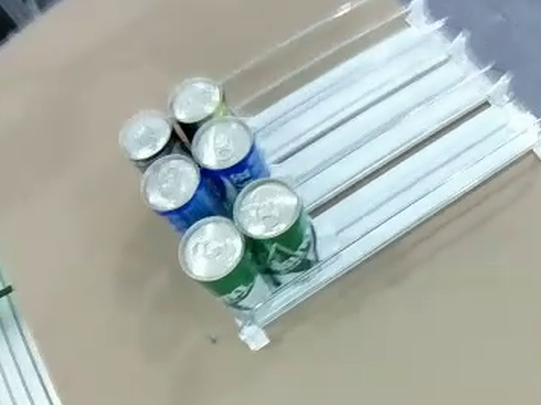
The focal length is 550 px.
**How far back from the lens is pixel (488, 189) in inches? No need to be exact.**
It's roughly 21 inches from the lens.

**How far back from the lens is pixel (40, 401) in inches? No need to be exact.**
It's roughly 27 inches from the lens.

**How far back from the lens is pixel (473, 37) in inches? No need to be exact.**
It's roughly 66 inches from the lens.

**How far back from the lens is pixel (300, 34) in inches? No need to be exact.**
It's roughly 27 inches from the lens.

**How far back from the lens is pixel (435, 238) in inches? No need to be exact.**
It's roughly 21 inches from the lens.

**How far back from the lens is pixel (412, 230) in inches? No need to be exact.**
It's roughly 21 inches from the lens.

